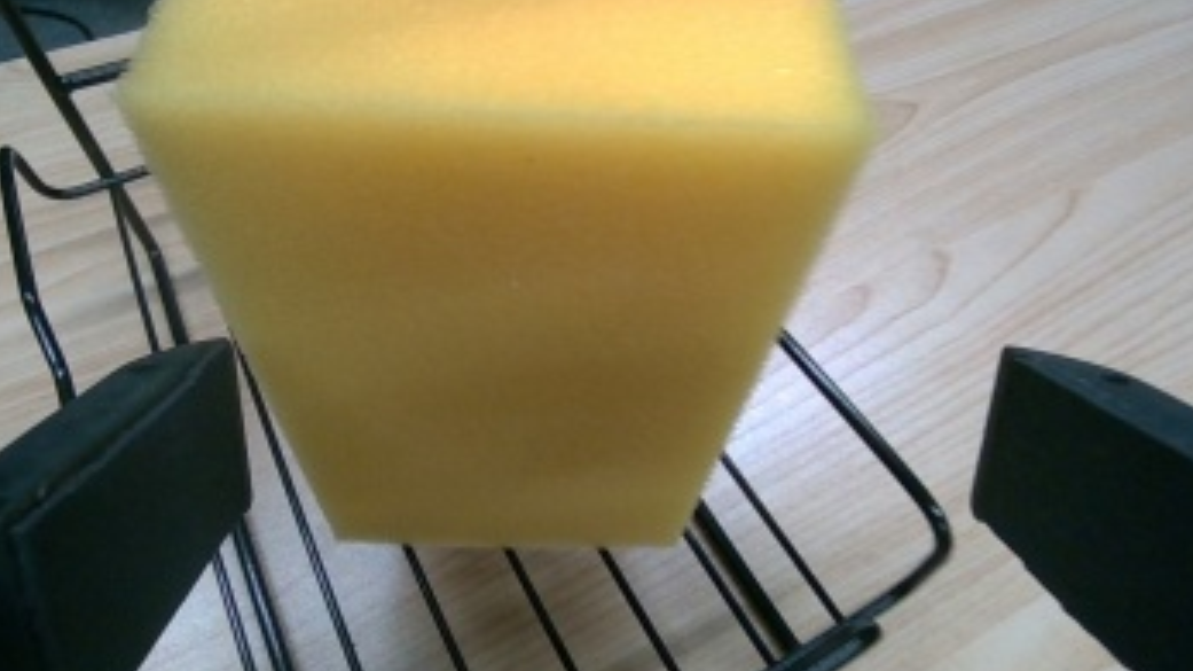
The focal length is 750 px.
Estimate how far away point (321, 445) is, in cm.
11.4
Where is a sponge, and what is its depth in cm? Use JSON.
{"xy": [503, 239], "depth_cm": 7.9}
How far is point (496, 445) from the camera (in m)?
0.115
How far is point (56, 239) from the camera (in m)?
0.240
